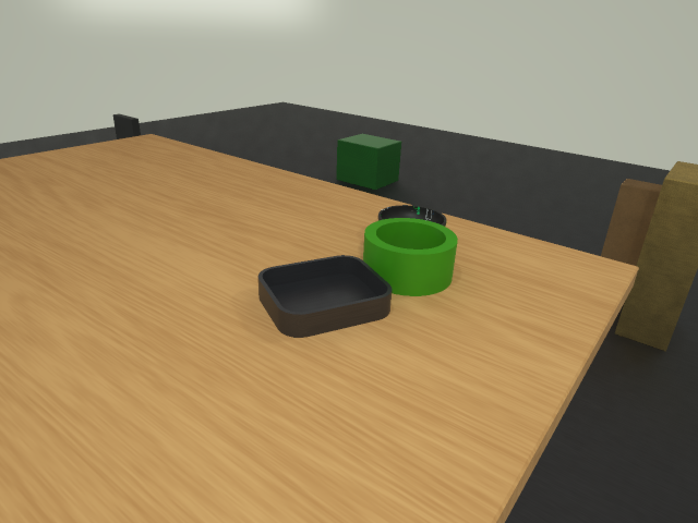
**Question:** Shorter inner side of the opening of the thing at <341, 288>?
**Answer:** 9 cm

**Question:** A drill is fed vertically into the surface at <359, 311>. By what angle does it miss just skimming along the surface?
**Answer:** 0°

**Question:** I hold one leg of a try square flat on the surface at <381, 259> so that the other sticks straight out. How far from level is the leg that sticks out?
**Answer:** 0°

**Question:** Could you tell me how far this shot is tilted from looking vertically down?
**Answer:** 64°

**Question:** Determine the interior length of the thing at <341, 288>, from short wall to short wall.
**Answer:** 11 cm

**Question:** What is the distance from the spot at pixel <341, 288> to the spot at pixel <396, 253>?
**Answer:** 7 cm

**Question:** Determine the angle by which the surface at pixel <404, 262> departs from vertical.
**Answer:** 0°

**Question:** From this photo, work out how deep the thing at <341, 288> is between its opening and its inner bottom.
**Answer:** 2 cm

